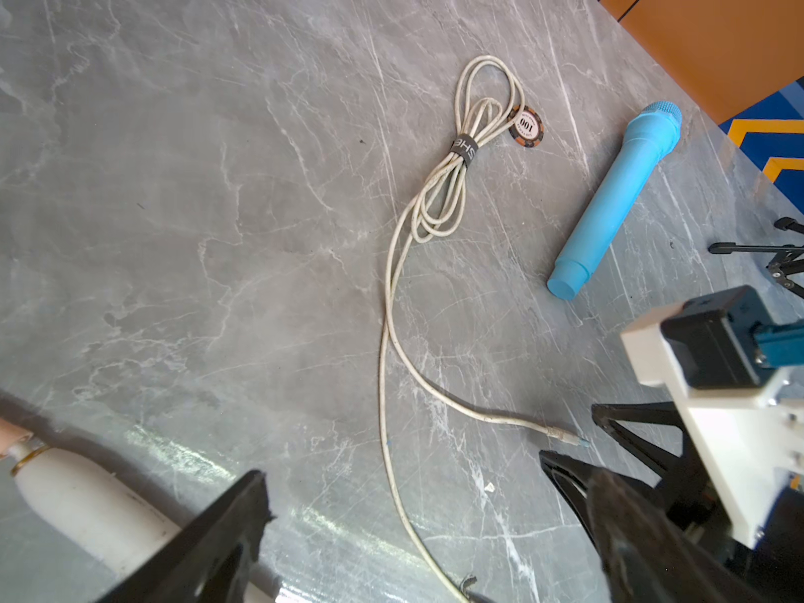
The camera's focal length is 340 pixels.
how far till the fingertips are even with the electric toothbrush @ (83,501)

3.4 cm

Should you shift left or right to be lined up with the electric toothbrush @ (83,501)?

Left

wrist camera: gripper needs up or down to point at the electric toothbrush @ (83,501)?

Down

